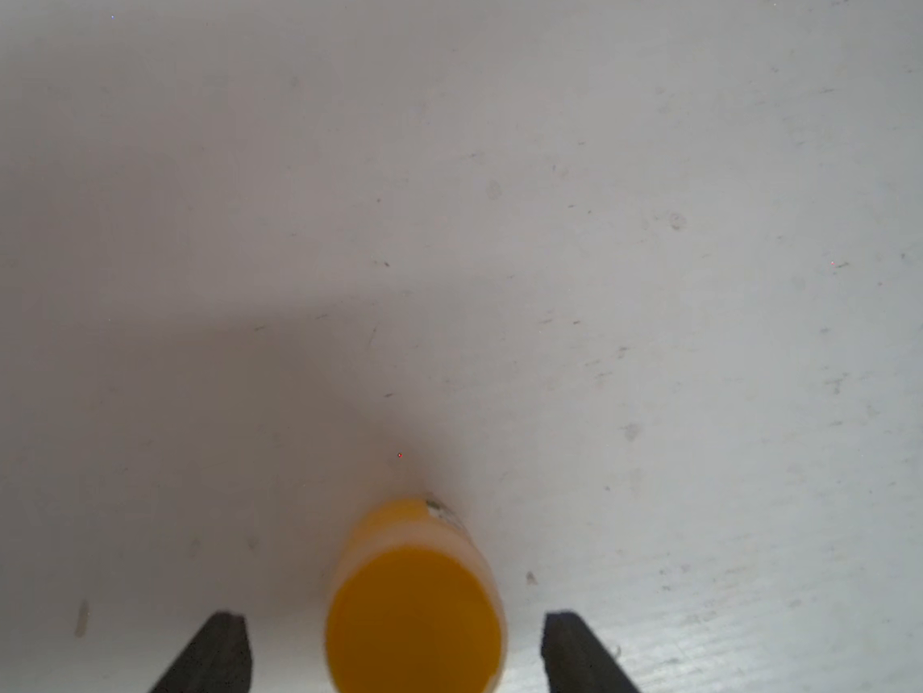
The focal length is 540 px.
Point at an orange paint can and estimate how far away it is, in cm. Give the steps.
Position in the image: (413, 651)
Edge pixels: (326, 619), (503, 619)
Size in pixels = 503 - 326 = 177 px
Actual size ~ 3.1 cm
Depth = focal length * actual size / size in pixels = 540 * 3.1 / 177 = 9.5 cm
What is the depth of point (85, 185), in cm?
13.5
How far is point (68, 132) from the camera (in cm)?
13.6
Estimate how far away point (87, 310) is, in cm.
13.2
